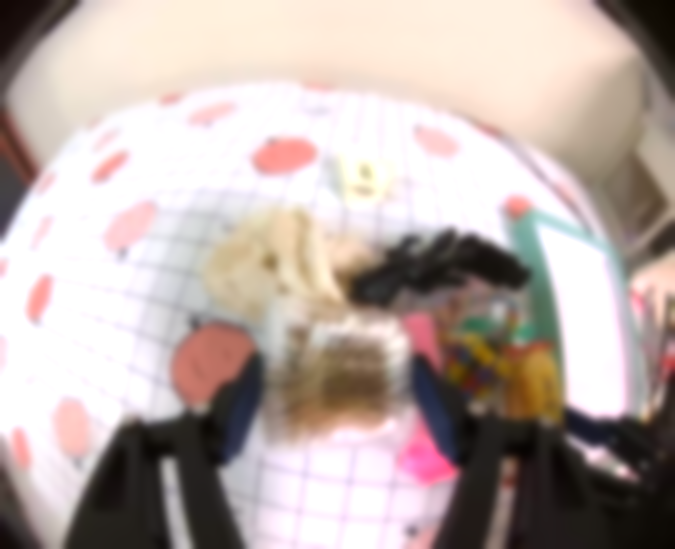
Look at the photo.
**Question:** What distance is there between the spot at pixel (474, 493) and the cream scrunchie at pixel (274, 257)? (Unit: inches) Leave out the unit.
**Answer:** 5.6

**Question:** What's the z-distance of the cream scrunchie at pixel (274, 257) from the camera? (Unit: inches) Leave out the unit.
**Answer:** 5.8

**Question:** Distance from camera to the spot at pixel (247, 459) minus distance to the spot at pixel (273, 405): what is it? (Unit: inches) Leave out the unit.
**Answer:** 1.6

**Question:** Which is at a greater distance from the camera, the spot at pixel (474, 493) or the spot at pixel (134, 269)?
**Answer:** spot at pixel (134, 269)

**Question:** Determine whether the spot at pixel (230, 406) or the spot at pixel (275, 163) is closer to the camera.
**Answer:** spot at pixel (230, 406)

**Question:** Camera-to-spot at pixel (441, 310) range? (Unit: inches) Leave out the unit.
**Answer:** 7.1

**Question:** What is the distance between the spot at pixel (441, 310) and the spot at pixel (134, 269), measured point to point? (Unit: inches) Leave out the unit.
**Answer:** 10.1

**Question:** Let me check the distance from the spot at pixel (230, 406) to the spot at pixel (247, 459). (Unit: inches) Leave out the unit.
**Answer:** 3.7

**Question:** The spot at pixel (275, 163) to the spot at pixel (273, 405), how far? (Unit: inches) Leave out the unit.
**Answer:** 8.9

